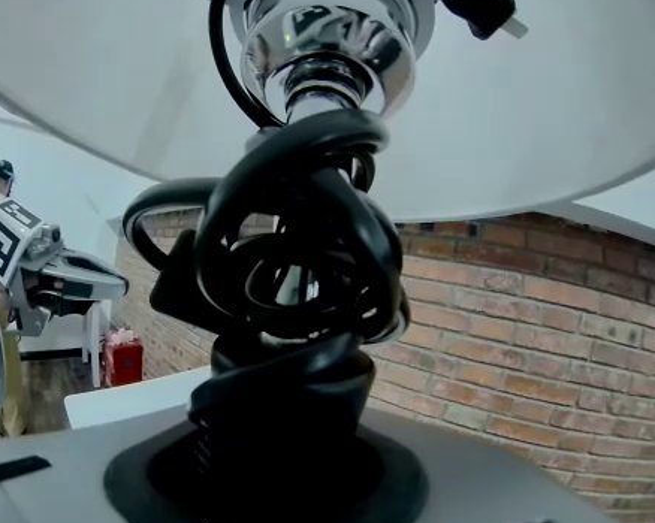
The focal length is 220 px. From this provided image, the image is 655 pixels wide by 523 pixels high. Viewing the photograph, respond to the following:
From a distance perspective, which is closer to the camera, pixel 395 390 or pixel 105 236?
pixel 395 390

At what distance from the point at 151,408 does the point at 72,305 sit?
46.1 centimetres

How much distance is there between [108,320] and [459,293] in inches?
99.47

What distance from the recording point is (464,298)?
551 millimetres

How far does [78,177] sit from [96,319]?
132.5cm

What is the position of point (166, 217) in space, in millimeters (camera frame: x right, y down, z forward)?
(-955, -290, 1138)

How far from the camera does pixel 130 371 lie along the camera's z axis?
1.037m

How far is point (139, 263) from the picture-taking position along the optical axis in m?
1.240

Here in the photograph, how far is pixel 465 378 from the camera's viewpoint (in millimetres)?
514

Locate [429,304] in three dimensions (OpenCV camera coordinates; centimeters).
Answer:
(26.9, 10.6, 58.2)

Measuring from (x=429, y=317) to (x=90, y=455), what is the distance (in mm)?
856

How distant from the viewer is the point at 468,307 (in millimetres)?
543

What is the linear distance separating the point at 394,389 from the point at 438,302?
26.0cm

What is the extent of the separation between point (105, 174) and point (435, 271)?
8.489 ft

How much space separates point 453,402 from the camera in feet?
1.685

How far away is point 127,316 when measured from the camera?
49.39 inches

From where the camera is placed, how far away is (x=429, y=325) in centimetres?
57.1

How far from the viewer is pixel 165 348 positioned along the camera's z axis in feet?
3.282

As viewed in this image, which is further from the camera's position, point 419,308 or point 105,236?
point 105,236

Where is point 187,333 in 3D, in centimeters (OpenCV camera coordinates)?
(-67.5, 35.7, 93.1)
